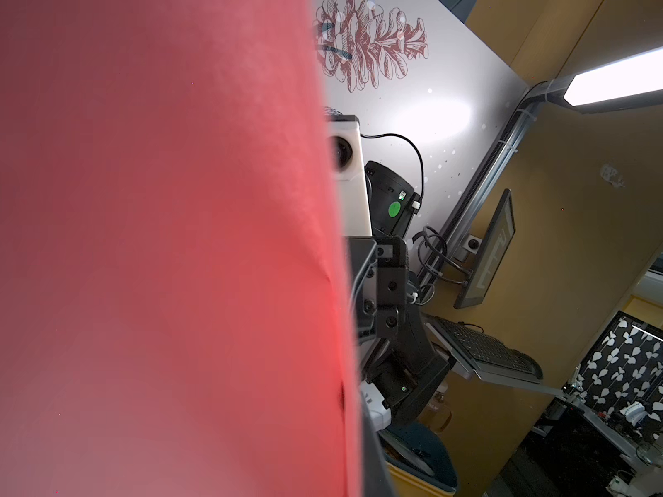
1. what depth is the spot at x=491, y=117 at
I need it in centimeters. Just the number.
62.2
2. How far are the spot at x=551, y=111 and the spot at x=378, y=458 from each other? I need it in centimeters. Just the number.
91.7
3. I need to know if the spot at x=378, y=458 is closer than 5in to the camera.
Yes
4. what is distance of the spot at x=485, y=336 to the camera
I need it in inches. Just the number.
28.8
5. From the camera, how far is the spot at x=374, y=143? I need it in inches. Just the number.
24.1
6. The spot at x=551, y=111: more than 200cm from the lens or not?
No
